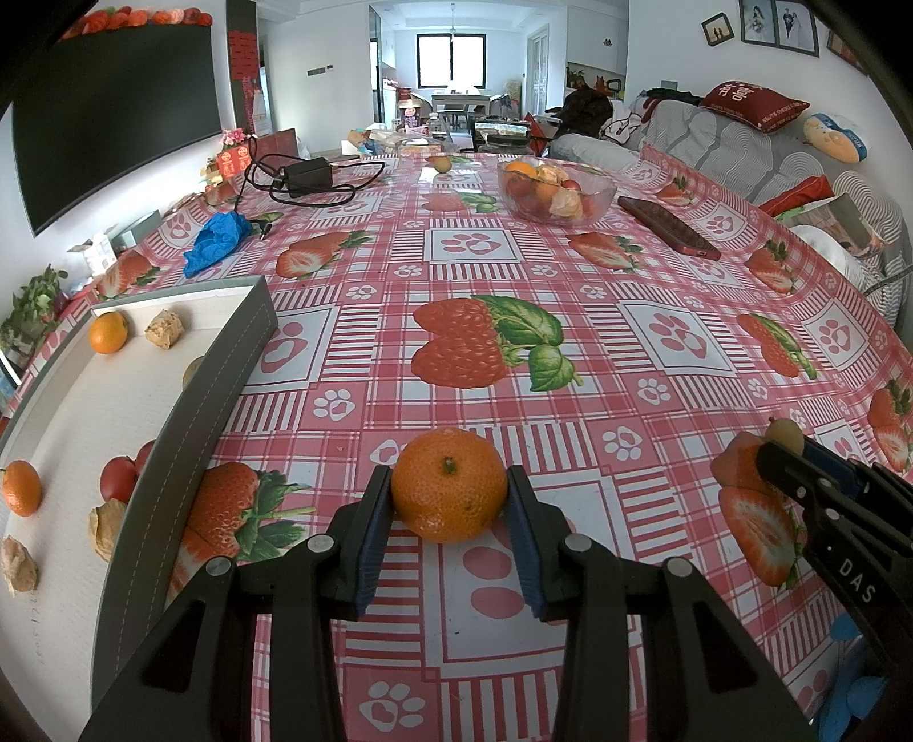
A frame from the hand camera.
A hand reaching in from which edge of the photo is less likely to knock the blue glove at pixel column 223, row 233, right or left?
=> right
Drawing a vertical divider line midway between the blue glove at pixel column 223, row 233 and the mandarin at pixel column 448, row 483, which side of it is the mandarin at pixel column 448, row 483 on, right or left?
=> right
Pulled directly away from the camera, would the mandarin at pixel column 448, row 483 lead the way ahead of the blue glove at pixel column 223, row 233?
=> no
Suppose both were swapped for identical balls at the same spots. Which ball would appear larger, the blue glove at pixel column 223, row 233 or the mandarin at pixel column 448, row 483?
=> the mandarin
